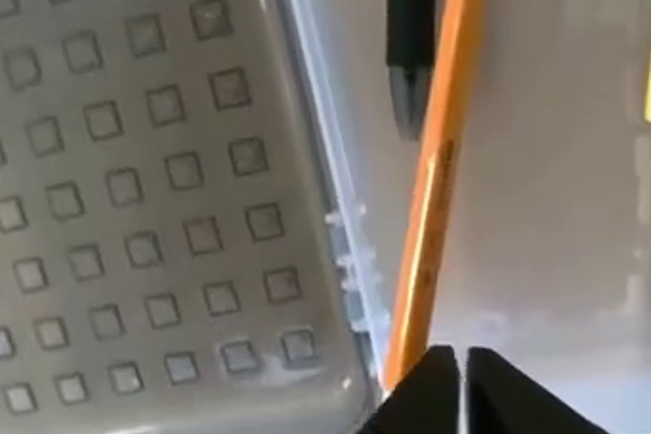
Are my jaws positioned on the right of the black pen at x=409, y=20? Answer yes or no. Answer: Yes.
In the image, to move the black pen at x=409, y=20 to the orange pencil at x=438, y=151, is the direction down or up? Answer: down
Will moving the gripper forward by 20 millimeters overshoot the orange pencil at x=438, y=151 at the fingertips? Answer yes or no. Answer: No.
